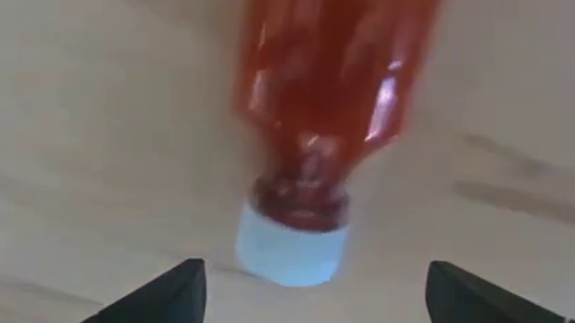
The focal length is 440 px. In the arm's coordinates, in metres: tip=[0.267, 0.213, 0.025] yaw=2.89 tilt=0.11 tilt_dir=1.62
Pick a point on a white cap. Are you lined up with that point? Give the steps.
White cap: at (292, 256)
Spot straight below the gripper: (317, 266)
Gap right in the picture ≈ -0.006 m
Gap up in the picture ≈ 0.004 m
Picture right, in the arm's axes = (cos(yaw), sin(yaw)) = (cos(2.89), sin(2.89)) = (-0.969, 0.249)
Picture up, in the arm's axes = (-sin(yaw), cos(yaw)) = (-0.249, -0.969)
Move = gap right × picture right + gap up × picture up = -0.006 × (-0.969, 0.249) + 0.004 × (-0.249, -0.969) = (0.005, -0.005) m
New position = tip + move = (0.267, 0.213) + (0.005, -0.005) = (0.272, 0.208) m
Distance to move = √(0.005² + (-0.005)²) = 0.007 m
Lined up (within 0.02 m)? 0.007 < 0.02, so yes
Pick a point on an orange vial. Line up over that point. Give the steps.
Orange vial: at (342, 10)
Spot straight below the gripper: (317, 266)
Gap right in the picture ≈ 0.003 m
Gap up in the picture ≈ 0.061 m
Picture right, in the arm's axes = (cos(yaw), sin(yaw)) = (cos(2.89), sin(2.89)) = (-0.969, 0.249)
Picture up, in the arm's axes = (-sin(yaw), cos(yaw)) = (-0.249, -0.969)
Move = gap right × picture right + gap up × picture up = 0.003 × (-0.969, 0.249) + 0.061 × (-0.249, -0.969) = (-0.018, -0.058) m
New position = tip + move = (0.267, 0.213) + (-0.018, -0.058) = (0.249, 0.155) m
Distance to move = √((-0.018)² + (-0.058)²) = 0.061 m
Already lined up (within 0.02 m)? 0.061 ≥ 0.02, so no
